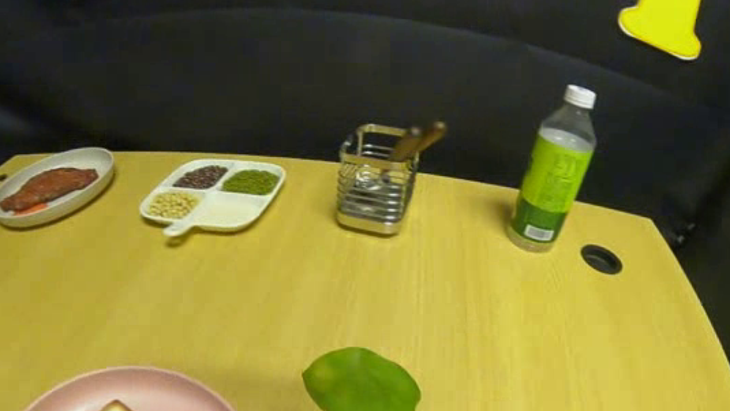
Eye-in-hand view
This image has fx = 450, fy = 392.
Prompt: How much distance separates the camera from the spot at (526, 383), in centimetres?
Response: About 31.7 centimetres.

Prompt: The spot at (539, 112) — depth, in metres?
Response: About 0.646 metres.

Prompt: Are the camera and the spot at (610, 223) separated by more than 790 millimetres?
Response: No.

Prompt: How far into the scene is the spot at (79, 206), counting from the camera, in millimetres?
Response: About 527 millimetres.

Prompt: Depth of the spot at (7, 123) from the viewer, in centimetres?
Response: About 69.7 centimetres.

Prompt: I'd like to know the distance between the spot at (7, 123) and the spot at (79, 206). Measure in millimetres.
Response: About 442 millimetres.

